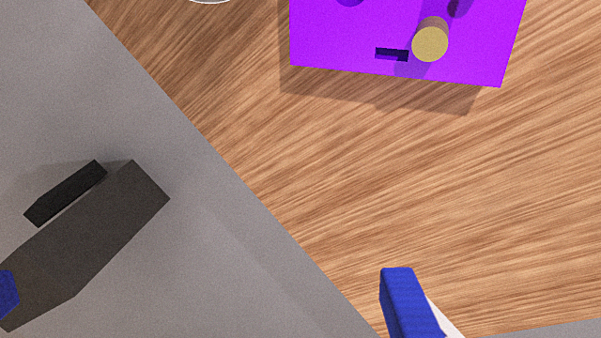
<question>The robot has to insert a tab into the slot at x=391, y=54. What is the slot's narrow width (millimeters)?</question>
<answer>9 mm</answer>
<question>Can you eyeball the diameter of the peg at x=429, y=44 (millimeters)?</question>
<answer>24 mm</answer>
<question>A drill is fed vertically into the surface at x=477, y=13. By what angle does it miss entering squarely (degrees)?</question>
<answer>0°</answer>
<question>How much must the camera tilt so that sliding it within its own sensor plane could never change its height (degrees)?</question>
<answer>38°</answer>
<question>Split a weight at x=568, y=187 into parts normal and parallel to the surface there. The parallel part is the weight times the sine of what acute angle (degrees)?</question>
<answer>0°</answer>
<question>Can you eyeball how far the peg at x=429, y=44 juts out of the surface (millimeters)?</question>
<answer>34 mm</answer>
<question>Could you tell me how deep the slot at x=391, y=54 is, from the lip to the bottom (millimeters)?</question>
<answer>16 mm</answer>
